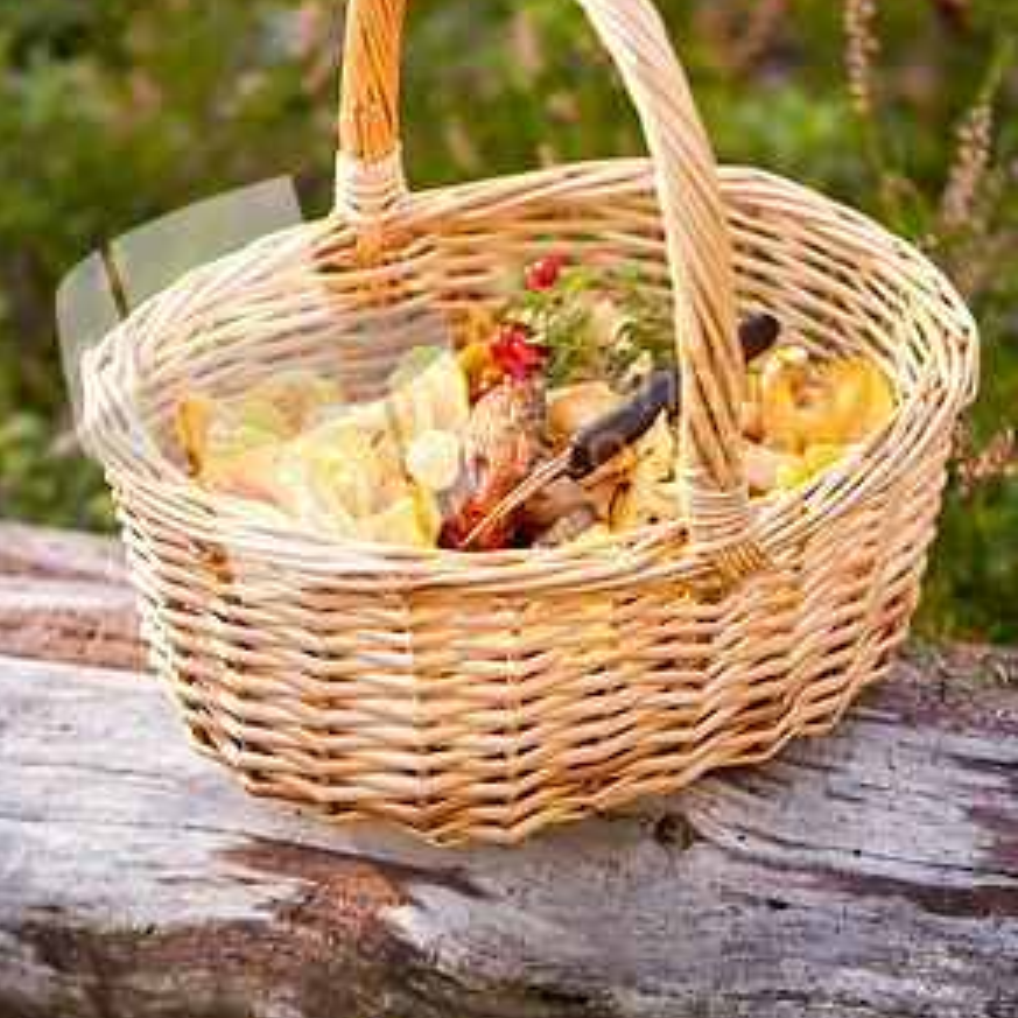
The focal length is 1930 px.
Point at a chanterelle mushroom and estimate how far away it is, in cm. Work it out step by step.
Position in the image: (648, 484)
Edge pixels: (631, 529), (666, 418)
Apparent size = sqrt((666 - 631)**2 + (529 - 418)**2) = 116 px
Actual size ~ 5.0 cm
Depth = focal length * actual size / apparent size = 1930 * 5.0 / 116 = 83.2 cm
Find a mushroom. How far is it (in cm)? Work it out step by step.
Position in the image: (498, 460)
Edge pixels: (474, 547), (526, 376)
Apparent size = sqrt((526 - 474)**2 + (547 - 376)**2) = 179 px
Actual size ~ 7.9 cm
Depth = focal length * actual size / apparent size = 1930 * 7.9 / 179 = 85.2 cm
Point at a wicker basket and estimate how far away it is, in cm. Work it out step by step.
Position in the image: (540, 624)
Edge pixels: (330, 820), (708, 148)
Apparent size = sqrt((708 - 330)**2 + (820 - 148)**2) = 771 px
Actual size ~ 30.8 cm
Depth = focal length * actual size / apparent size = 1930 * 30.8 / 771 = 77.1 cm
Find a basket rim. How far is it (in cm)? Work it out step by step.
Position in the image: (561, 557)
Edge pixels: (113, 488), (974, 369)
Apparent size = sqrt((974 - 113)**2 + (488 - 369)**2) = 869 px
Actual size ~ 32.8 cm
Depth = focal length * actual size / apparent size = 1930 * 32.8 / 869 = 72.8 cm
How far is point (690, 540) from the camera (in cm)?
72.7
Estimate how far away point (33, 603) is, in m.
1.004
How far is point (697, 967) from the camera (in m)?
0.810
